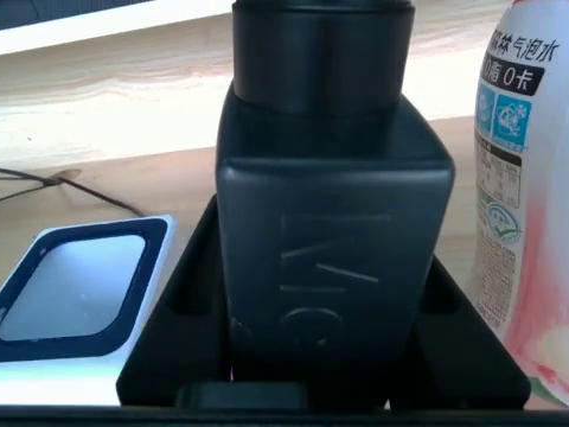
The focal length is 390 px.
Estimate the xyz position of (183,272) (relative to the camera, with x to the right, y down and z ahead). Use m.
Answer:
(-0.023, 0.013, 0.087)

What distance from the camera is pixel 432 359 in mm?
72

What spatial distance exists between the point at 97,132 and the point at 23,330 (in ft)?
1.247

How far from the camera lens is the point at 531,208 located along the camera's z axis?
4.46 inches

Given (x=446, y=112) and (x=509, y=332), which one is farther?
(x=446, y=112)

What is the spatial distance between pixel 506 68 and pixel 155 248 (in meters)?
0.177

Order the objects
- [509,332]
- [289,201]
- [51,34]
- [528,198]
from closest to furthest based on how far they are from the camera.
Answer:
[289,201] → [528,198] → [509,332] → [51,34]

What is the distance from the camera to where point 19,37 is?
34.8cm

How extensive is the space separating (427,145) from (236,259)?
0.035m

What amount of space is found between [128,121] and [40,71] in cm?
11.6

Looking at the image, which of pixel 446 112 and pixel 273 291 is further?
pixel 446 112

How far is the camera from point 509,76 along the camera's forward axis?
0.105 m

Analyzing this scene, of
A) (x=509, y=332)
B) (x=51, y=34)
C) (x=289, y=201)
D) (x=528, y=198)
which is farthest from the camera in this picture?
(x=51, y=34)

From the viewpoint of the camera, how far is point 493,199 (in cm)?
12.5

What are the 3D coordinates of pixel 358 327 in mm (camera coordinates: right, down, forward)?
(14, 21, 73)

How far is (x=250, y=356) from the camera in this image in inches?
3.00

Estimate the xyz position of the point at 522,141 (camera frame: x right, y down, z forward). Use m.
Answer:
(0.064, -0.019, 0.106)

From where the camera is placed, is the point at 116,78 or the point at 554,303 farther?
the point at 116,78

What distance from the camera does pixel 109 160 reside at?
518 millimetres

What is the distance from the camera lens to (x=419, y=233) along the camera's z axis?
62 millimetres

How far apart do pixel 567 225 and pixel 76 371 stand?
0.181 meters

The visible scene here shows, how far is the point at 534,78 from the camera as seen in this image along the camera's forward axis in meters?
0.099

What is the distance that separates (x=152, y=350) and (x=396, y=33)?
2.72 inches
